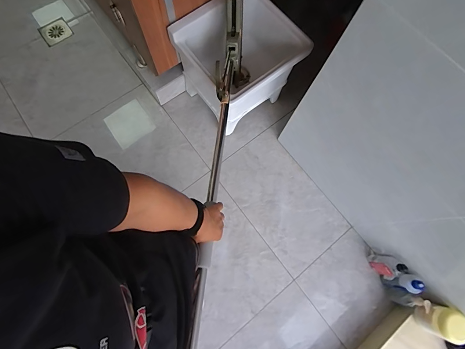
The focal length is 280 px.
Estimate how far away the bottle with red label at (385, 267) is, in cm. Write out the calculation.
Endpoints: (366, 257), (408, 271)
True size ≈ 17.9 cm
Apparent size = √((408 - 366)² + (271 - 257)²) = 44 px
Depth = focal length × true size / apparent size = 280 × 17.9 / 44 = 113.9 cm
